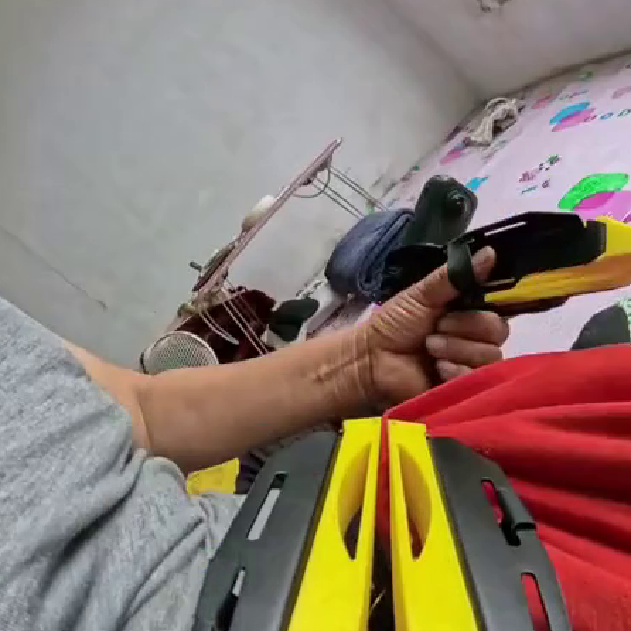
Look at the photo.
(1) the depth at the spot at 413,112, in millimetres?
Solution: 2529 mm.
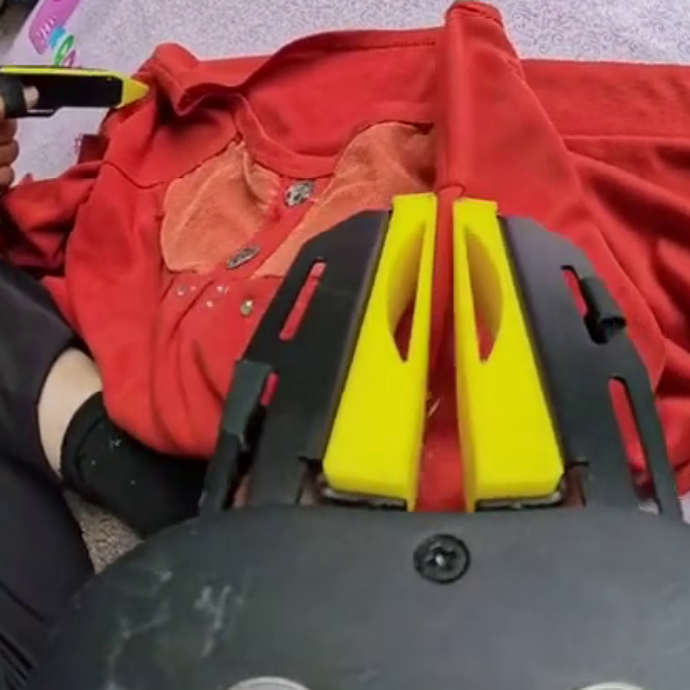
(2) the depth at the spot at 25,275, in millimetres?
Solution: 467 mm.
